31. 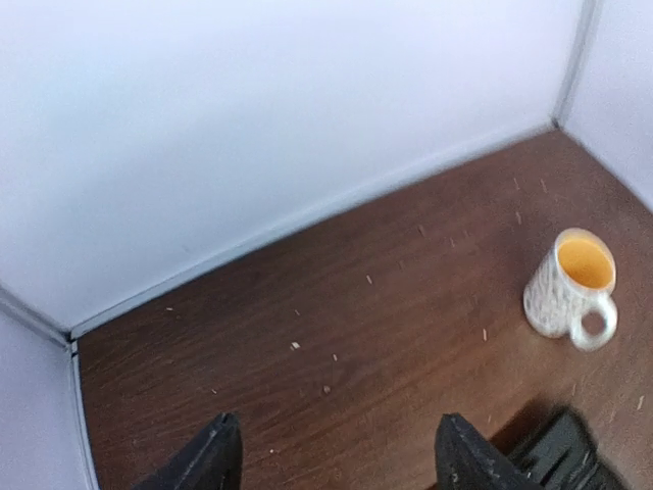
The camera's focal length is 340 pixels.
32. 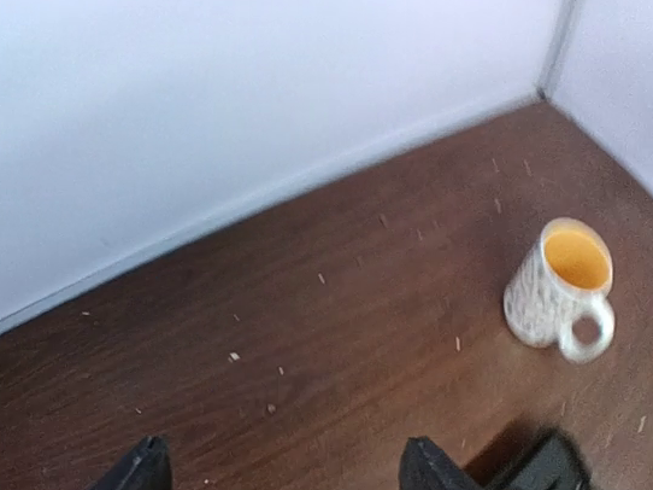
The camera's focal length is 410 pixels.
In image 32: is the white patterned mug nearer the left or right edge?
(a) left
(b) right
b
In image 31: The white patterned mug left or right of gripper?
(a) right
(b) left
a
